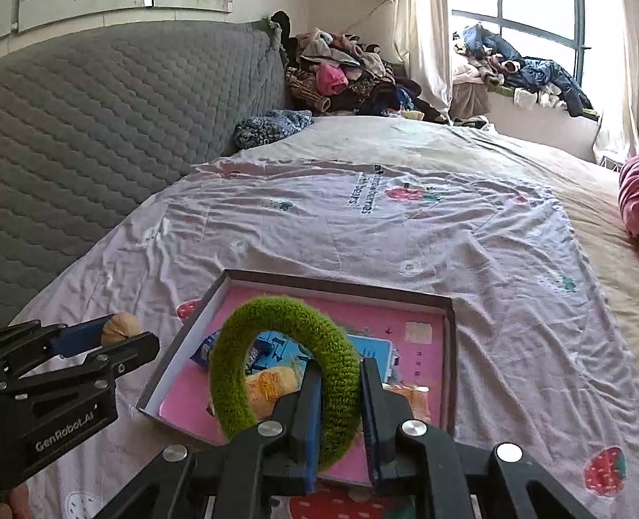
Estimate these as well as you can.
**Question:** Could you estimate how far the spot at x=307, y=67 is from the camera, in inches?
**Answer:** The depth is 61.0 inches.

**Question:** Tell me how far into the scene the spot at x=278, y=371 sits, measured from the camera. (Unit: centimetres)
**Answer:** The camera is 28.7 centimetres from the spot at x=278, y=371.

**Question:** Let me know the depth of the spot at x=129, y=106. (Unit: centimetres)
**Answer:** Roughly 69.0 centimetres.

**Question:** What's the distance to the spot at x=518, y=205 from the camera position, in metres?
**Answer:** Roughly 0.574 metres from the viewpoint.

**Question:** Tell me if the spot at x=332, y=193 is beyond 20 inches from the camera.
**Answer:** yes

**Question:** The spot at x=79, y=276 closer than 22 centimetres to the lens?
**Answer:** no

